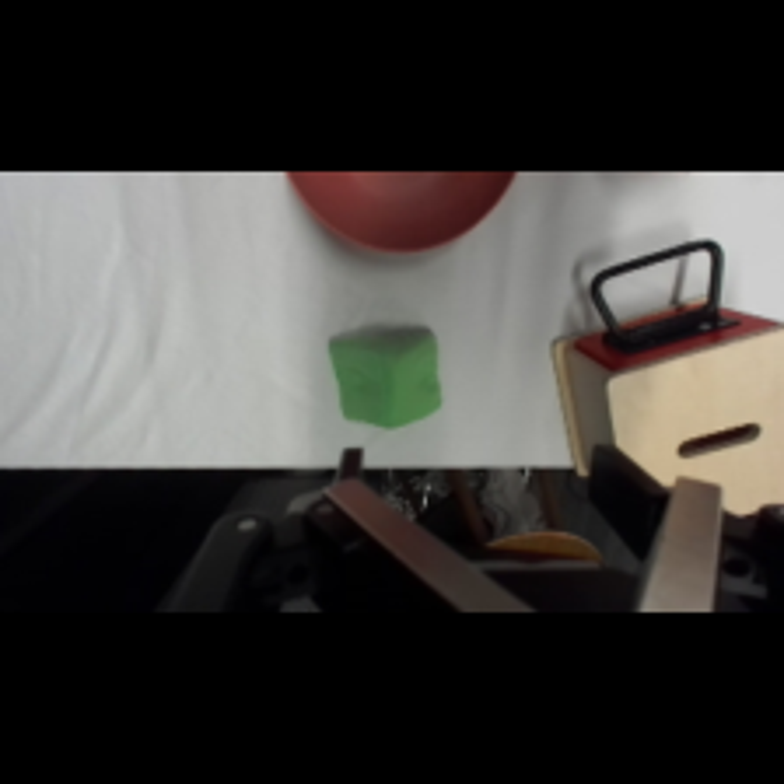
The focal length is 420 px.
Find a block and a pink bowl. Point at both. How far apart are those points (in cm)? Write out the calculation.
Block: at (386, 379), depth ≈ 37.0 cm
Pink bowl: at (379, 211), depth ≈ 33.9 cm
Difference in the image plane ≈ 13.4 cm
Depth difference = 37.0 − 33.9 = 3.1 cm
Straight-line distance = √(difference in the image plane² + depth difference²) = √(13.4² + 3.1²) = 13.8 cm
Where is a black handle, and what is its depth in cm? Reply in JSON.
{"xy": [698, 320], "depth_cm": 33.5}
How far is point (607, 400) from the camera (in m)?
0.32
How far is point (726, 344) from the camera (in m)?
0.30
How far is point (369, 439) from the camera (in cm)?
43.8
